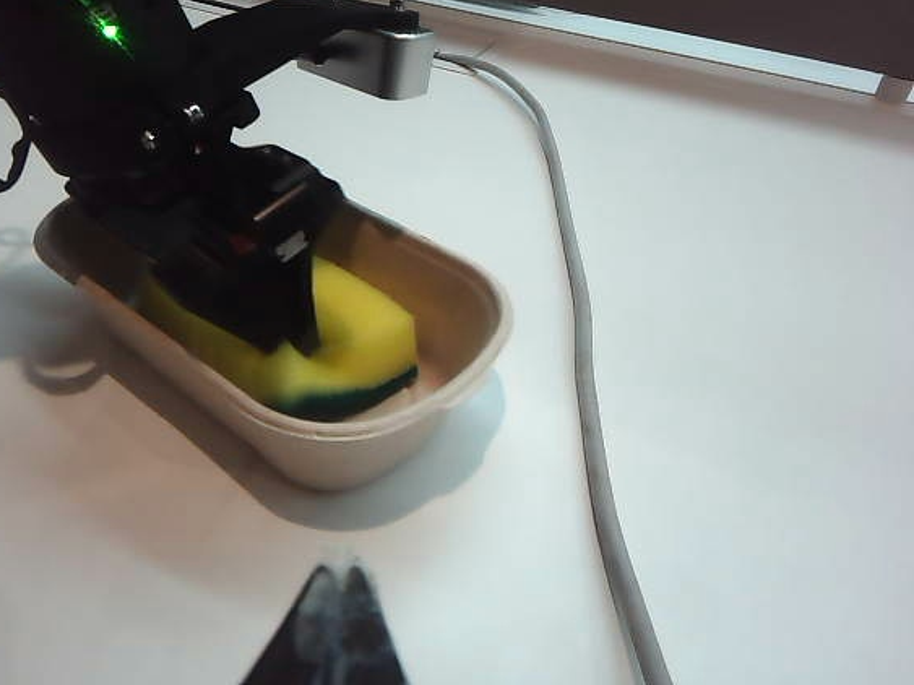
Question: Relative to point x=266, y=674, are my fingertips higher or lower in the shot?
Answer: Higher.

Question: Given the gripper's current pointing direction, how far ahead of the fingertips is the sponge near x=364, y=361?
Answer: Approx. 15.8 centimeters.

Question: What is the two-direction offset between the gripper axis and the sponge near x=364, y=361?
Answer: 0.5 centimeters left / 5.1 centimeters down.

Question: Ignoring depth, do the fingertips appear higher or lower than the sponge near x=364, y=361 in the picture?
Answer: Lower.

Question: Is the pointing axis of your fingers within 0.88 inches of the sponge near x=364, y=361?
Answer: No

